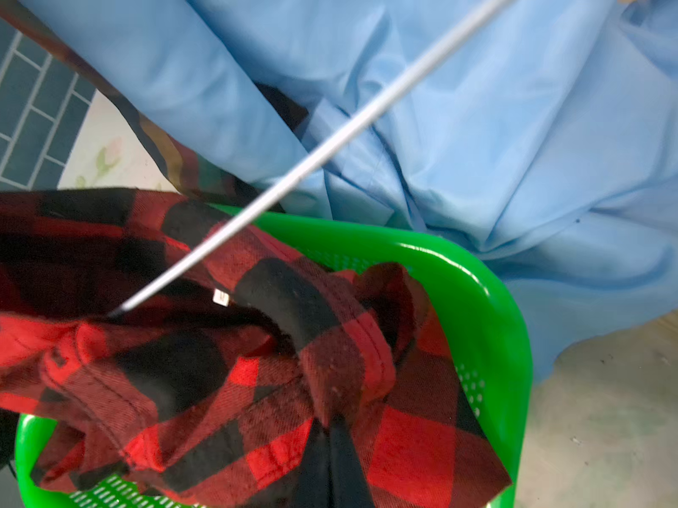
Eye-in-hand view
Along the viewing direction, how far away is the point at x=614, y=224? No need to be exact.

Maybe 19 centimetres.

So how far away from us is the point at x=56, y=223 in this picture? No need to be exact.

Maybe 13 centimetres.

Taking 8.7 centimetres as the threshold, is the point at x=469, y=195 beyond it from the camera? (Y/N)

Y

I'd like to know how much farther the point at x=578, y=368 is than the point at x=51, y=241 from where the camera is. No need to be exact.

It's 9 centimetres farther away.

